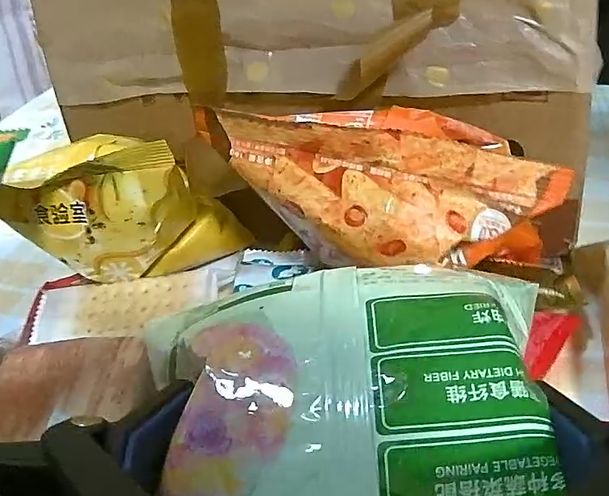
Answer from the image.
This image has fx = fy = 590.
Q1. the point at x=314, y=320 vs the point at x=413, y=416, which is further away
Answer in a sentence.
A1. That would be the point at x=314, y=320.

Q2. What's the 3D distance the point at x=314, y=320 to the point at x=459, y=301? Tell me briefly.
A2. 1.2 inches

Q3. Please report the distance between the lens and the point at x=455, y=351. Answer in a sentence.
A3. The camera is 4.4 inches from the point at x=455, y=351.

Q4. Between the point at x=67, y=277 and the point at x=96, y=20, which is at greater depth? Answer in a sentence.
A4. The point at x=67, y=277 lies farther out.

Q5. Less than 2 inches between the lens and the point at x=459, y=301? Answer yes or no.
A5. No.

Q6. Tell me the distance from the viewpoint to the point at x=482, y=123. Tell me briefly.
A6. About 10.0 inches from the camera.

